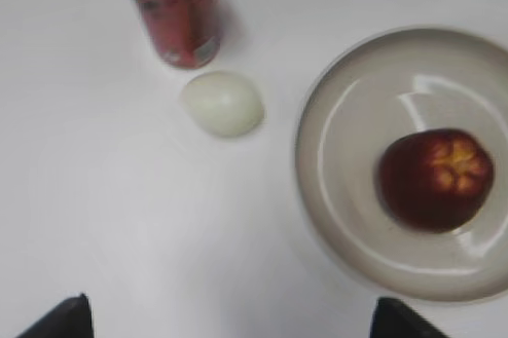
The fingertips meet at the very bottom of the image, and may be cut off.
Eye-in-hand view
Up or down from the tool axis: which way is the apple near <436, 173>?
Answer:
down
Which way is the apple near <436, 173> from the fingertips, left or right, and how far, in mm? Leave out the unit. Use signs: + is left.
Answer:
-139
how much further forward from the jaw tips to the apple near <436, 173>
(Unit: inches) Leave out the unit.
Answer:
8.7
